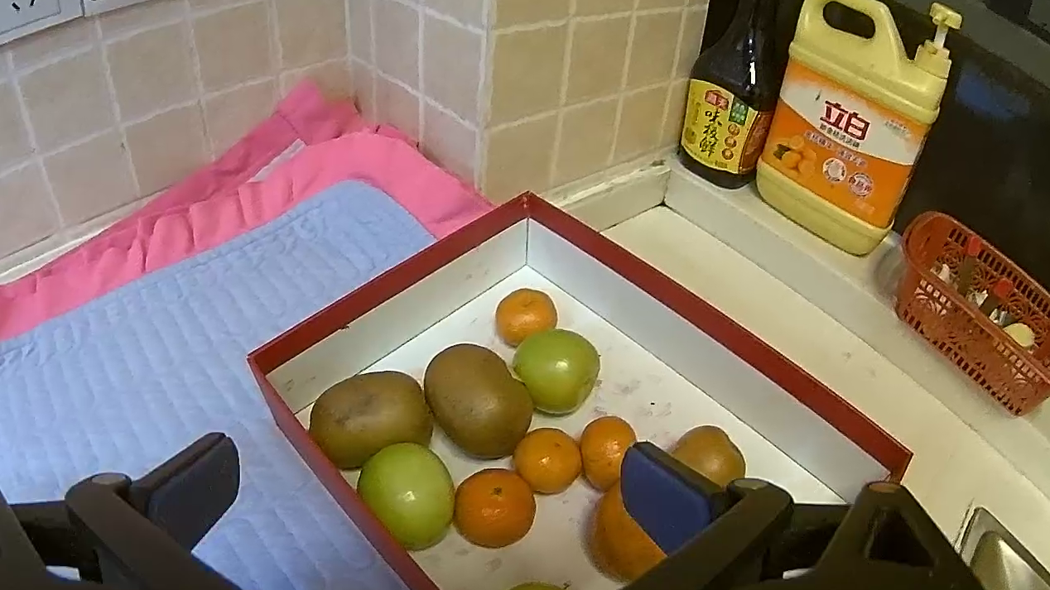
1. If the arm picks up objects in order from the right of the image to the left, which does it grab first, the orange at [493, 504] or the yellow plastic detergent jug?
the yellow plastic detergent jug
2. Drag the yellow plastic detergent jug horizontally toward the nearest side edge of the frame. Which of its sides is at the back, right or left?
left
